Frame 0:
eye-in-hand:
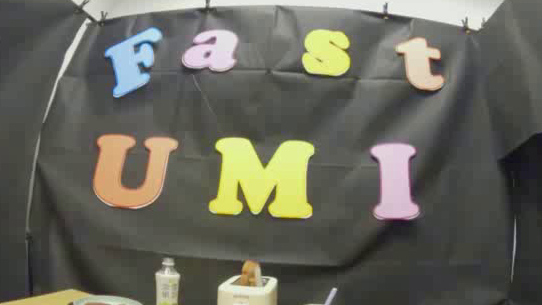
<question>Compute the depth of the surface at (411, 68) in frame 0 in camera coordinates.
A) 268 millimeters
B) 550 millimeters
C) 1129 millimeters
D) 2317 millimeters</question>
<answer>C) 1129 millimeters</answer>
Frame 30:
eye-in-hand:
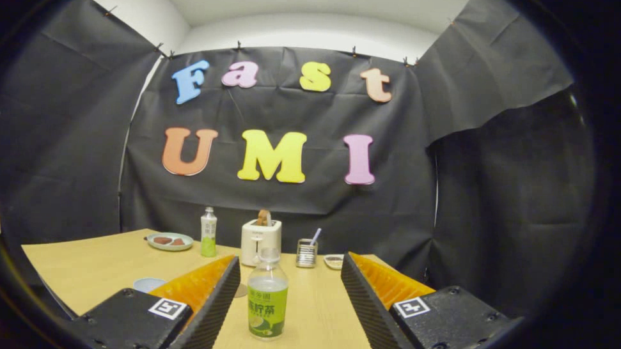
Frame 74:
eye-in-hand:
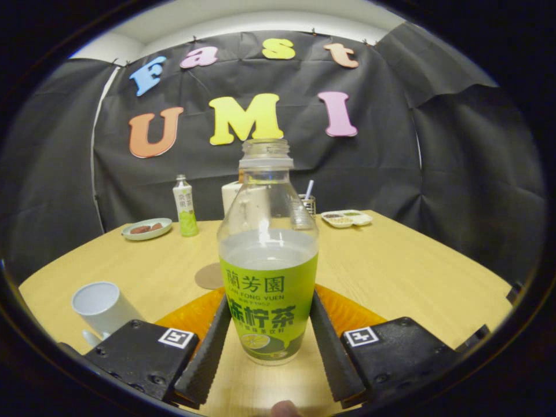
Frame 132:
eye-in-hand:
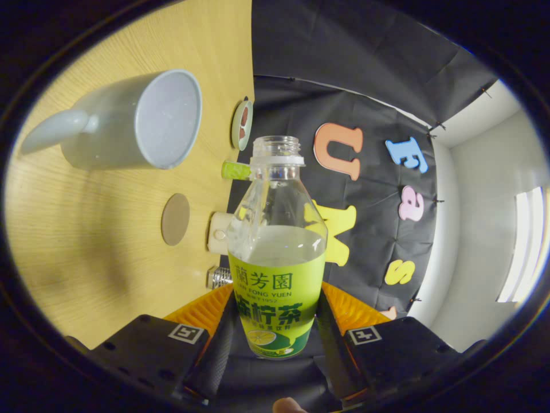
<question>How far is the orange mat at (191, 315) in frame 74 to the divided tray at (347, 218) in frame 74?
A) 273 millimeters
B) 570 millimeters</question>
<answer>B) 570 millimeters</answer>
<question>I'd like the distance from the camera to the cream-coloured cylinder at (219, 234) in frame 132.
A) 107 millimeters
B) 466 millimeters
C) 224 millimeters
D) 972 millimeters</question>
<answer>B) 466 millimeters</answer>
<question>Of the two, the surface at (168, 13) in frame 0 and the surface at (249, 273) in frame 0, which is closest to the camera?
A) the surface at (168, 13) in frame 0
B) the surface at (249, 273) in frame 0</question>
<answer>B) the surface at (249, 273) in frame 0</answer>
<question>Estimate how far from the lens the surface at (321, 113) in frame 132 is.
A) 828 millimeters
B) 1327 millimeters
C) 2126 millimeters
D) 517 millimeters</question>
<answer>A) 828 millimeters</answer>
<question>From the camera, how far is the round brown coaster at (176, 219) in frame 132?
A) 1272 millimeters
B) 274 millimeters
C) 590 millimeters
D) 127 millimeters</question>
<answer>B) 274 millimeters</answer>
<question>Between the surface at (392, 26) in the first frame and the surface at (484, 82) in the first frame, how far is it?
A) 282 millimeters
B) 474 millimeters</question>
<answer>B) 474 millimeters</answer>
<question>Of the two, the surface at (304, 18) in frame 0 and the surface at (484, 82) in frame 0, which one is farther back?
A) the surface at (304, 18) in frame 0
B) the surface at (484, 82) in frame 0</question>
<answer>A) the surface at (304, 18) in frame 0</answer>
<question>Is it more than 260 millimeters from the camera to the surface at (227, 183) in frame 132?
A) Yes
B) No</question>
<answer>A) Yes</answer>
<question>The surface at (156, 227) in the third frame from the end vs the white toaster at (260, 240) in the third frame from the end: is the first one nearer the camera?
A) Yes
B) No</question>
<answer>B) No</answer>
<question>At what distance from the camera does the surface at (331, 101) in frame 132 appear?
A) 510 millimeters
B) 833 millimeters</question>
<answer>B) 833 millimeters</answer>
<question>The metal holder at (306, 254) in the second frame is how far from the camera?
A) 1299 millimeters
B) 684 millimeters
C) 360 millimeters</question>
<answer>B) 684 millimeters</answer>
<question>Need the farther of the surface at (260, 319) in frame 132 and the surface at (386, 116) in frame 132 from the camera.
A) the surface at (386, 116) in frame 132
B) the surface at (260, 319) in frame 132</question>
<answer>A) the surface at (386, 116) in frame 132</answer>
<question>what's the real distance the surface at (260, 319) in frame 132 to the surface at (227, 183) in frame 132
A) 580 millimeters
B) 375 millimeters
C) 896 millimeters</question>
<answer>A) 580 millimeters</answer>
